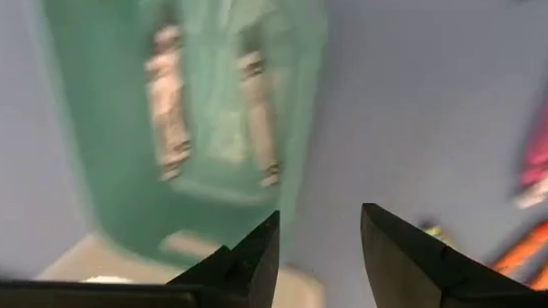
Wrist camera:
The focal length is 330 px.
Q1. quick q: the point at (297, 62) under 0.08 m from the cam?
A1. no

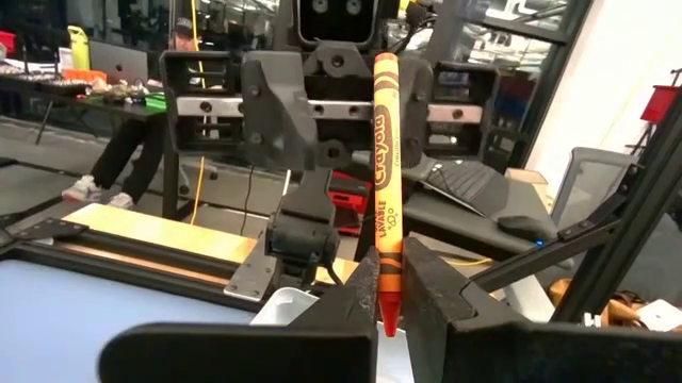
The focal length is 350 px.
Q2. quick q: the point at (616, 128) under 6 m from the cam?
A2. yes

